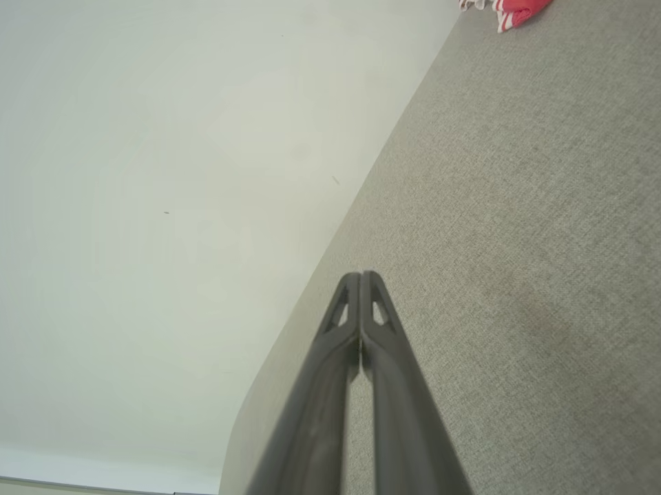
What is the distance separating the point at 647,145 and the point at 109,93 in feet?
2.25

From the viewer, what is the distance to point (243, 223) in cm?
68.1

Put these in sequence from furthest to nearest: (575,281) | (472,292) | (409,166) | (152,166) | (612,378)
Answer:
(152,166), (409,166), (472,292), (575,281), (612,378)

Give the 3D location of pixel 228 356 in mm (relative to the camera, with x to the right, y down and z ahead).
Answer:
(-244, 265, 833)

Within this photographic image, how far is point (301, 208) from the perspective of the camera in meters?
0.67

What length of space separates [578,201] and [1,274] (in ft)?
3.12

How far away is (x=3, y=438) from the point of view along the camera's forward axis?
2.981 ft

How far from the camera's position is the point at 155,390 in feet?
2.88

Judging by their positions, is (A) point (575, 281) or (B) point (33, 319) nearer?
(A) point (575, 281)

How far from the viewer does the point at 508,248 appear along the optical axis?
0.598 ft

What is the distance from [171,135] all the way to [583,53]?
59.3 centimetres

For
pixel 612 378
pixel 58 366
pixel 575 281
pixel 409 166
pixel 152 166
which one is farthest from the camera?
pixel 58 366

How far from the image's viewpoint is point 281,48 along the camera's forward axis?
0.55 meters

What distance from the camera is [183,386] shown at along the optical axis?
0.87m

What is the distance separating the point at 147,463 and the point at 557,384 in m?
1.23

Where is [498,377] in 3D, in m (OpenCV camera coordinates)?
(0.084, 0.065, 0.155)

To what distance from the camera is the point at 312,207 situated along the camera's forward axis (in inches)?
26.34

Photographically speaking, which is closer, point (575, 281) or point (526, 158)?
point (575, 281)

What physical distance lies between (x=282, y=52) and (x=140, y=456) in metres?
1.12

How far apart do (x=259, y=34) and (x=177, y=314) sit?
22.49 inches

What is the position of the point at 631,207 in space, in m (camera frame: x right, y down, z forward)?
(0.129, -0.018, 0.129)

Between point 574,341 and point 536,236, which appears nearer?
point 574,341

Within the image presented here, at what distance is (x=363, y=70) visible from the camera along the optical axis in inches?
22.34
